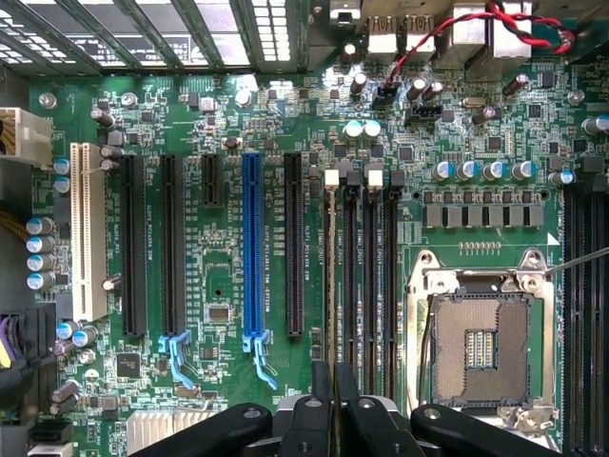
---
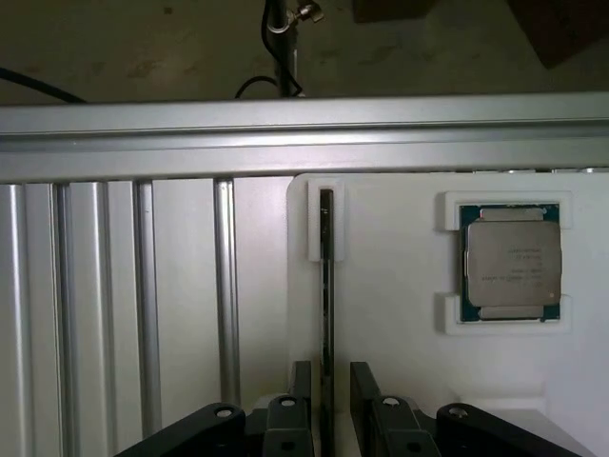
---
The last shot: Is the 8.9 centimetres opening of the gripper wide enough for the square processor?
yes
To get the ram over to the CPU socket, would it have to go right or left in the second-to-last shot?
right
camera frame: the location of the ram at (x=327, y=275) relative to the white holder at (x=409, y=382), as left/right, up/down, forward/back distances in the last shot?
left: 4.0 centimetres, up: 5.2 centimetres, back: 1.5 centimetres
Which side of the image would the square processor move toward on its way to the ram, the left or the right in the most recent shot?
left
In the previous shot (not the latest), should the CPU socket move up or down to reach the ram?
up
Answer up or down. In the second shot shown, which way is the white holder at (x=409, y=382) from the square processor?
down
